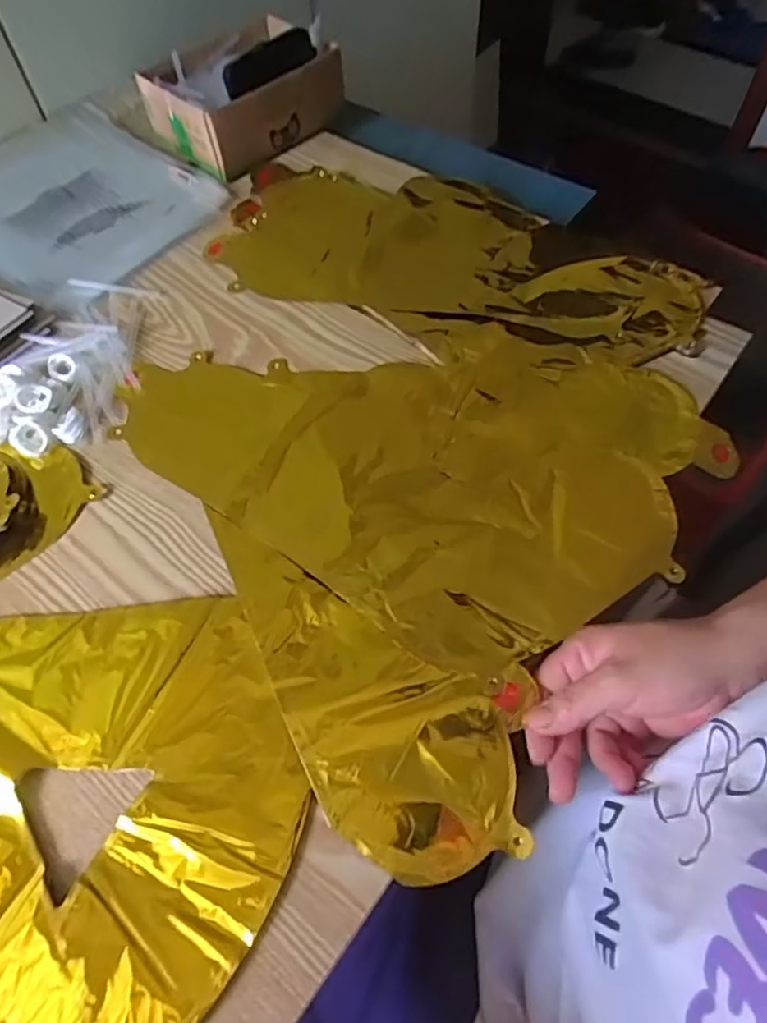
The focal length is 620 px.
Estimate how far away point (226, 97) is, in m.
0.626
